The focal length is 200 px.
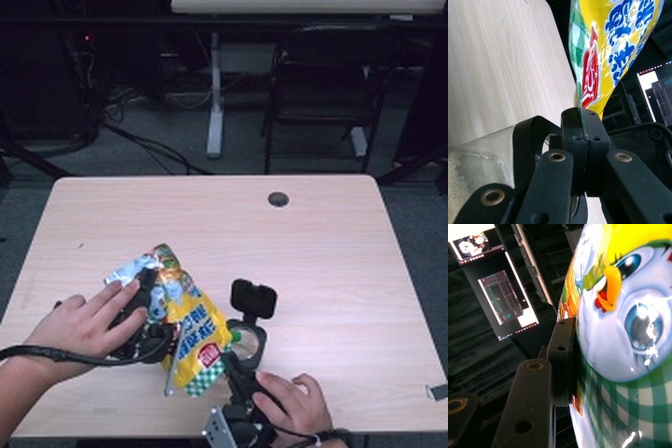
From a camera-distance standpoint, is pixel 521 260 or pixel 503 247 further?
pixel 521 260

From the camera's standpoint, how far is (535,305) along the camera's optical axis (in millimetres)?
1729

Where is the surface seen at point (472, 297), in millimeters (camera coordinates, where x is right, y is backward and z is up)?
(-854, -2152, 386)

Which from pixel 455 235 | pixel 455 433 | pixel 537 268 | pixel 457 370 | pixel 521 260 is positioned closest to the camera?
pixel 455 433

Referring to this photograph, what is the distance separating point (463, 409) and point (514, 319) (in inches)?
66.92

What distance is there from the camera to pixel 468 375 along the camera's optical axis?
91.21 inches

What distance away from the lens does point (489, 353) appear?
226.9 centimetres

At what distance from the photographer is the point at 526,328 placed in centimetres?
174.6

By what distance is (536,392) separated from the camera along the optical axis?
2.82 inches

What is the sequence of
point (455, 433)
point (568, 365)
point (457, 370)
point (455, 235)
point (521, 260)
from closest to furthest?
1. point (455, 433)
2. point (568, 365)
3. point (455, 235)
4. point (521, 260)
5. point (457, 370)

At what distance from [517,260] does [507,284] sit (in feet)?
1.39

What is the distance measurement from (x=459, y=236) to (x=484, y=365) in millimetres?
1262

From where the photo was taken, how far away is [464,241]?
5.239 feet

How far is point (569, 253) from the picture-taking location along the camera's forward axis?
1.93m

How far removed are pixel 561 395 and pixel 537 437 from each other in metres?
0.04

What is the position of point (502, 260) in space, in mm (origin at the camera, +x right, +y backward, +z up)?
(-435, -1643, 582)

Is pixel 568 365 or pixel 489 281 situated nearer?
pixel 568 365

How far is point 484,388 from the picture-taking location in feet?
7.73

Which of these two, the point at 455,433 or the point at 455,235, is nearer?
the point at 455,433

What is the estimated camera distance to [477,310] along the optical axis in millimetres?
2178

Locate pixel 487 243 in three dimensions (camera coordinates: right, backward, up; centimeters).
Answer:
(-53.5, -160.8, 69.9)

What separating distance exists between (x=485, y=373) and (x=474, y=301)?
76.8 centimetres

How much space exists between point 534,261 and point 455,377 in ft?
5.59
